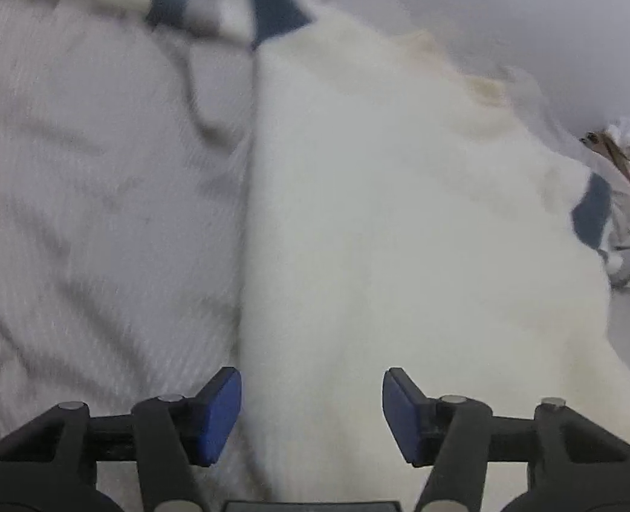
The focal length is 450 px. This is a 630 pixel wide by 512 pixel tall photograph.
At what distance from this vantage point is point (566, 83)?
123.0 cm

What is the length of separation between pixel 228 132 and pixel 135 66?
0.13m

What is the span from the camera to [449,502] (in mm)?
62

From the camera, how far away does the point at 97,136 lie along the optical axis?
0.31 m

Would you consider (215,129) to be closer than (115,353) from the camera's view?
No

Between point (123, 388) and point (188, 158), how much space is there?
0.19 m

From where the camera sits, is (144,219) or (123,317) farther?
(144,219)

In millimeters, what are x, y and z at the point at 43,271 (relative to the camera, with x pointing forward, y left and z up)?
(228, 154, -7)

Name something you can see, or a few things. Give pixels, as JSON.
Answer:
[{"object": "cream knit sweater", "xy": [404, 232]}]

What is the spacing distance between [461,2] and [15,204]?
1.35 meters

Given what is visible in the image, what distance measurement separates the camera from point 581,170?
648 mm

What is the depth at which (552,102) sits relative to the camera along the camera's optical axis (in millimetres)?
1289

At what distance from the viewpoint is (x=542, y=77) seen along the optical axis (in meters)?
1.25

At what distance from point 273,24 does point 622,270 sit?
0.62m

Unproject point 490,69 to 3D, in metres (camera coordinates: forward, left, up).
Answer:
(0.825, -0.350, 0.379)

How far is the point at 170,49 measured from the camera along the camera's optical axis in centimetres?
40.9

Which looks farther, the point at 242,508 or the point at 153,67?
the point at 153,67

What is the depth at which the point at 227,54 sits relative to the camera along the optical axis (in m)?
0.42
